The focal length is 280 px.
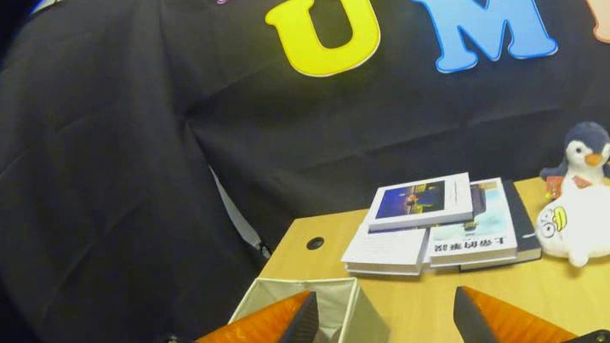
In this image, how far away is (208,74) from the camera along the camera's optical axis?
0.92 m

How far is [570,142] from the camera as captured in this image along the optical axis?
1.155 feet

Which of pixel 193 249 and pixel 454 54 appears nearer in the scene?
pixel 454 54

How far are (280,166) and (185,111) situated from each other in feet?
1.48

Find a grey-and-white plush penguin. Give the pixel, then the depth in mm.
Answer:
[584, 157], 321 mm

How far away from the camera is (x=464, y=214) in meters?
0.47

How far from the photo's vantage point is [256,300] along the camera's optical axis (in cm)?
41.6

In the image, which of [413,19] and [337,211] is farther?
[337,211]

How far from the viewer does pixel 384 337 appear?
364 mm

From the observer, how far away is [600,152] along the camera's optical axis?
292 millimetres

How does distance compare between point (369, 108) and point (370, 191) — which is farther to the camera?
point (370, 191)

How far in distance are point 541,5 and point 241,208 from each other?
52.68 inches

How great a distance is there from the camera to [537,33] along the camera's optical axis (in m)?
0.44

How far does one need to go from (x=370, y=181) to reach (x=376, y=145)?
0.14 meters

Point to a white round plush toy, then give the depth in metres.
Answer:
(586,225), 0.268 metres

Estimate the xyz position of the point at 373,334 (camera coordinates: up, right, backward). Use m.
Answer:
(-0.272, 0.082, -0.335)

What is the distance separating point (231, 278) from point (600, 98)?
1450 millimetres

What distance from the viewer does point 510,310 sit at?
87 millimetres

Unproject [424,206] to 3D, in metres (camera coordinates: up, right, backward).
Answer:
(-0.085, 0.252, -0.548)
